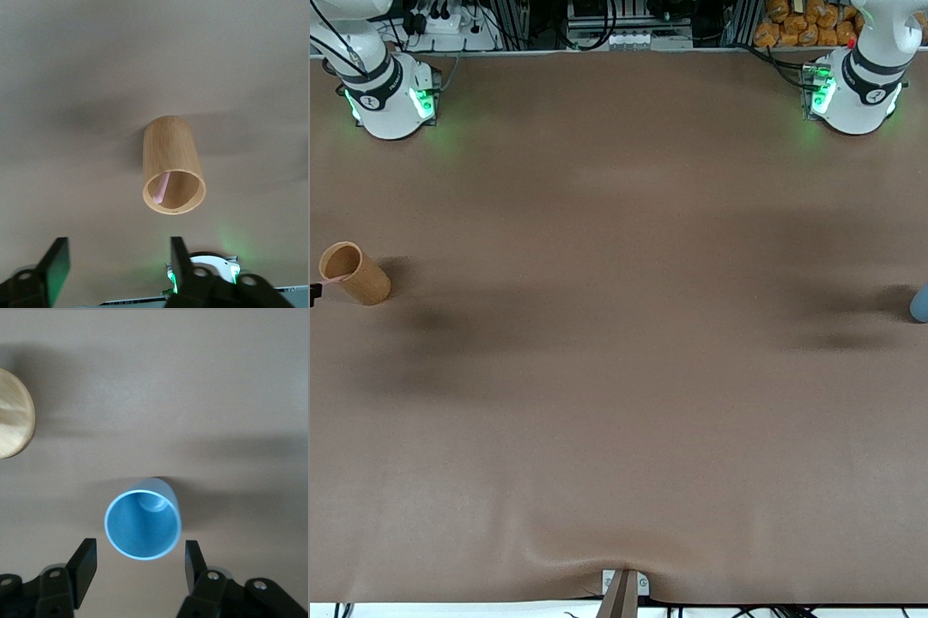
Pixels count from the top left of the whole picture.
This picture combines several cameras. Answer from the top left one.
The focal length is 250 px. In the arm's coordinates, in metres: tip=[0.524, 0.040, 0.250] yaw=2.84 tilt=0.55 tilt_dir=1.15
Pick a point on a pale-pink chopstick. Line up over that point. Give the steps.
Pale-pink chopstick: at (162, 186)
Spot straight below the gripper: (138, 90)
Error right in the picture ~ 0.039 m
Error up in the picture ~ -0.107 m
Picture right, in the arm's axes = (cos(yaw), sin(yaw)) = (cos(2.84), sin(2.84)) = (-0.955, 0.297)
Picture up, in the arm's axes = (-sin(yaw), cos(yaw)) = (-0.297, -0.955)
Move = error right * picture right + error up * picture up = 0.039 * (-0.955, 0.297) + (-0.107) * (-0.297, -0.955) = (-0.005, 0.114) m
Goal = tip + move = (0.524, 0.040) + (-0.005, 0.114) = (0.519, 0.154) m
Distance to move = sqrt((-0.005)**2 + 0.114**2) = 0.114 m
Already lined up (within 0.02 m)? 0.114 >= 0.02, so no
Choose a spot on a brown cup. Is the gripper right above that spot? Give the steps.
Brown cup: at (172, 163)
Spot straight below the gripper: (138, 90)
Error right in the picture ~ 0.047 m
Error up in the picture ~ -0.042 m
Picture right, in the arm's axes = (cos(yaw), sin(yaw)) = (cos(2.84), sin(2.84)) = (-0.955, 0.297)
Picture up, in the arm's axes = (-sin(yaw), cos(yaw)) = (-0.297, -0.955)
Move = error right * picture right + error up * picture up = 0.047 * (-0.955, 0.297) + (-0.042) * (-0.297, -0.955) = (-0.032, 0.054) m
Goal = tip + move = (0.524, 0.040) + (-0.032, 0.054) = (0.492, 0.094) m
Distance to move = sqrt((-0.032)**2 + 0.054**2) = 0.063 m
Lined up (within 0.02 m)? 0.063 >= 0.02, so no
